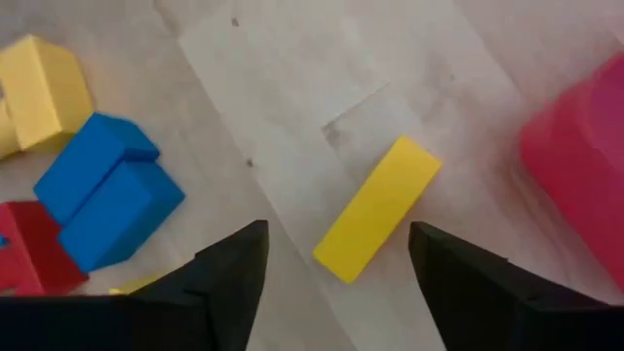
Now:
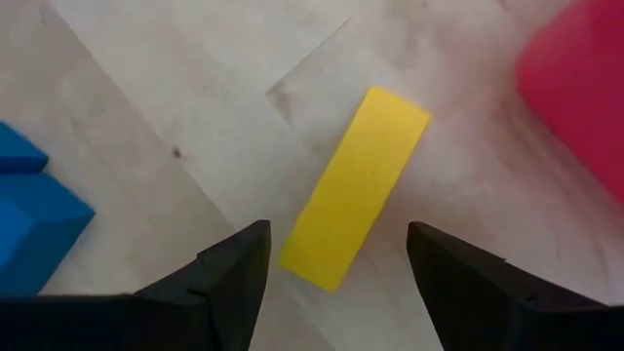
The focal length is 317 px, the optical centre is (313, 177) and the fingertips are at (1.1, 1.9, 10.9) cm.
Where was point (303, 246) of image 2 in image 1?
[333, 244]
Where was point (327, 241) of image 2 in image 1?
[351, 244]
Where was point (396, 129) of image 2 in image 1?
[415, 168]
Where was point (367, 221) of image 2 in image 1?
[383, 234]
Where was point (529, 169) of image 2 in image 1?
[521, 214]
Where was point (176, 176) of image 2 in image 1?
[246, 180]
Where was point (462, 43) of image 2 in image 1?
[479, 109]
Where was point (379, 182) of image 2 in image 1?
[397, 207]
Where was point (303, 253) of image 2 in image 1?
[332, 249]
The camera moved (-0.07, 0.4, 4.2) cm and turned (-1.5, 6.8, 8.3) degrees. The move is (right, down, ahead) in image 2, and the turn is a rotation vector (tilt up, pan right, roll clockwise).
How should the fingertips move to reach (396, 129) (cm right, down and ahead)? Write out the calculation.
Same point in image 1: (415, 168)
Lens distortion: small
With the camera's turn undone = (415, 168) rotated by (1.5, -6.8, -8.3) degrees = (372, 149)
Shift in x = 372 - 396 = -24 px
Pixels from centre = 372 - 313 = 59 px
Depth = (focal length * move right - pixels from centre * move ahead) / shift = (317 * (-0.07) - 59 * 4.2) / (-24) = (-22.19 - 247.8) / (-24) = -269.99 / (-24) = 11.2 cm
Right of the camera = (x - centre x) * depth / focal length = (396 - 313) * 11.2 / 317 = 2.9 cm
Down from the camera = (y - centre y) * depth / focal length = (129 - 177) * 11.2 / 317 = -1.7 cm
Offset = (right, down, depth) - fingertips = (2.9, -1.7, 11.2) - (1.1, 1.9, 10.9) = (1.8, -3.6, 0.3) cm
Between the fingers? no
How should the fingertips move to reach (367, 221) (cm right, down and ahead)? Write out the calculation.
Same point in image 1: (383, 234)
Lens distortion: small
With the camera's turn undone = (383, 234) rotated by (1.5, -6.8, -8.3) degrees = (351, 217)
Shift in x = 351 - 367 = -16 px
Pixels from centre = 351 - 313 = 38 px
Depth = (focal length * move right - pixels from centre * move ahead) / shift = (317 * (-0.07) - 38 * 4.2) / (-16) = (-22.19 - 159.6) / (-16) = -181.79 / (-16) = 11.4 cm
Right of the camera = (x - centre x) * depth / focal length = (367 - 313) * 11.4 / 317 = 1.9 cm
Down from the camera = (y - centre y) * depth / focal length = (221 - 177) * 11.4 / 317 = 1.6 cm
Offset = (right, down, depth) - fingertips = (1.9, 1.6, 11.4) - (1.1, 1.9, 10.9) = (0.8, -0.3, 0.5) cm
Between the fingers? maybe
